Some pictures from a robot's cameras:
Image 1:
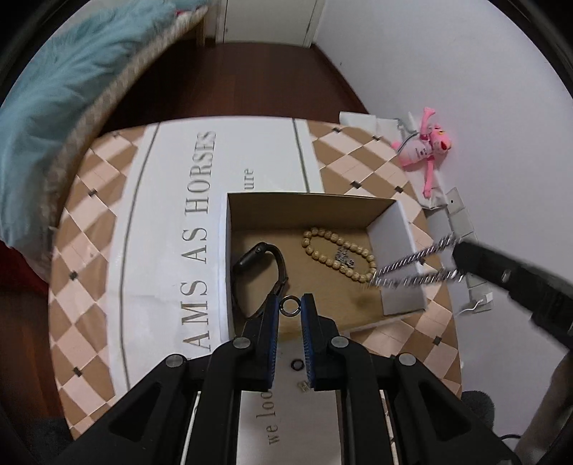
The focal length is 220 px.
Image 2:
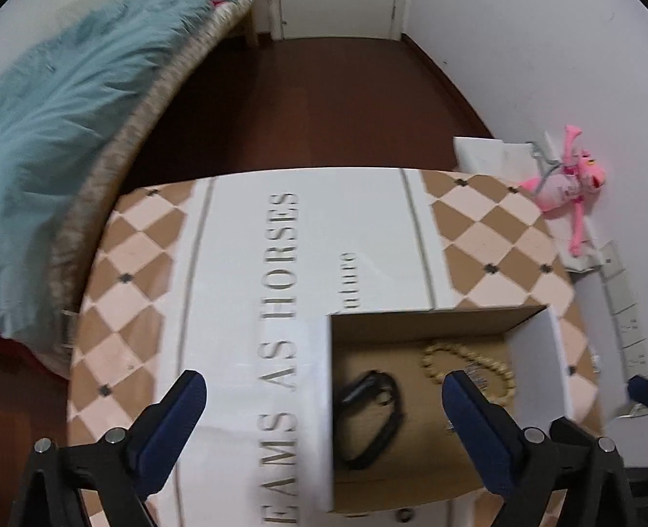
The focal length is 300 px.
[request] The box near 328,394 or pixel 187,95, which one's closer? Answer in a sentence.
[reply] The box near 328,394 is closer to the camera.
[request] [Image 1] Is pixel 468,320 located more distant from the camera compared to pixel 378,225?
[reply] yes
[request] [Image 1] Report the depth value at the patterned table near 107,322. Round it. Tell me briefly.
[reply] 0.17 metres, roughly.
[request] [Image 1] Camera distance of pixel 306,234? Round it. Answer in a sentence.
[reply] It's roughly 0.24 metres from the lens.
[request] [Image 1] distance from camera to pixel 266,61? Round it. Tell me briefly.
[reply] 1.27 metres.
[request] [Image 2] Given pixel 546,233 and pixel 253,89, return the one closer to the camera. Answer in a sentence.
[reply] Pixel 546,233 is nearer.
